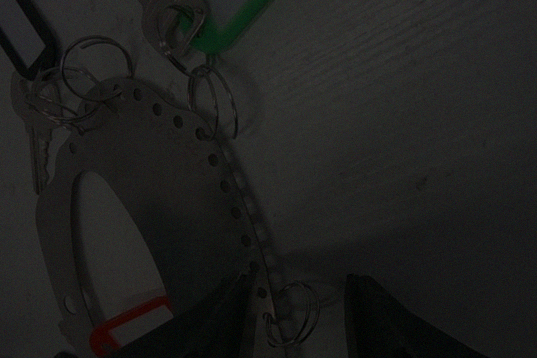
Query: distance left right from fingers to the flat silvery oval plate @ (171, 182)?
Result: left: 1.8 inches
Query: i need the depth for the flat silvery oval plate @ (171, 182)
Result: about 6.5 inches
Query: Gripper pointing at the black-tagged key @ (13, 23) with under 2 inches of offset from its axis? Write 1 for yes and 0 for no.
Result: 0
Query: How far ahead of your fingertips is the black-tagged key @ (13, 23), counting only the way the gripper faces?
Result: about 3.4 inches
